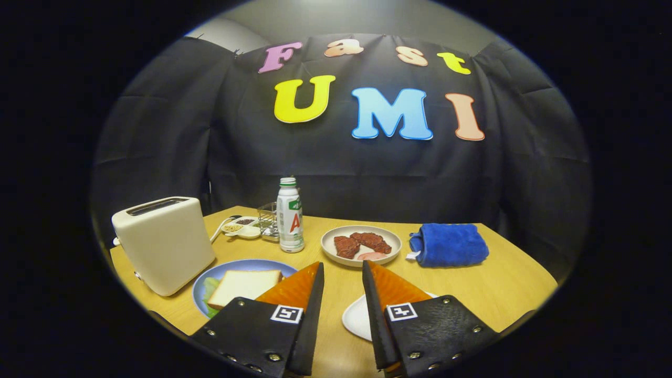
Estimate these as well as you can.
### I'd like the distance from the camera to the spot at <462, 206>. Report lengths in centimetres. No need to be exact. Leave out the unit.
68

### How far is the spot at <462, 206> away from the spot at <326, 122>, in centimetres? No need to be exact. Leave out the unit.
79

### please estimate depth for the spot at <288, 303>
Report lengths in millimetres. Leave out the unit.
75

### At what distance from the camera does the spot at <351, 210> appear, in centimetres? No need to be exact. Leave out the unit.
78

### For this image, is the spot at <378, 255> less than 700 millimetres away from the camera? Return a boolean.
true

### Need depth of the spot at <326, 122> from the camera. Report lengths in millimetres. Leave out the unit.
729

